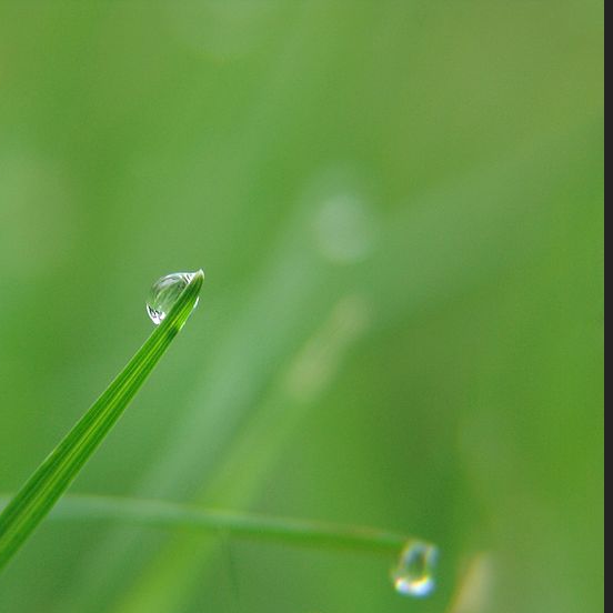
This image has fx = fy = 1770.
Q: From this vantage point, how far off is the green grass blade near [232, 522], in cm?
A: The green grass blade near [232, 522] appears at a camera distance of 5.4 centimetres.
